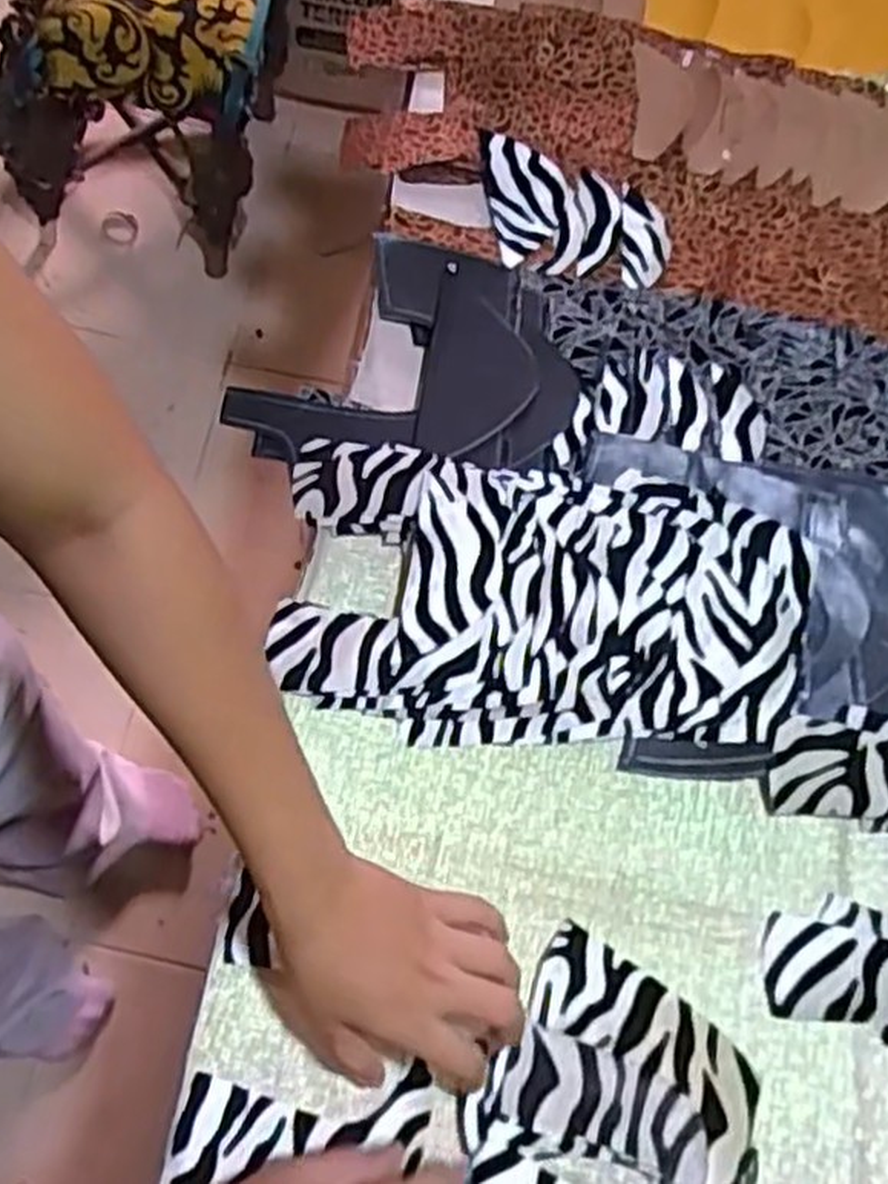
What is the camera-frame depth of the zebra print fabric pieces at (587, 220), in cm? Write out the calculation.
Edges: (480, 180), (669, 257)
Real span parallel to the image plane ≈ 13.9 cm
Span in pixels = √((669 - 480)² + (257 - 180)²) = 204 px
Focal length ≈ 1000 px
Depth = focal length × real span / span in pixels = 1000 × 13.9 / 204 = 68.1 cm
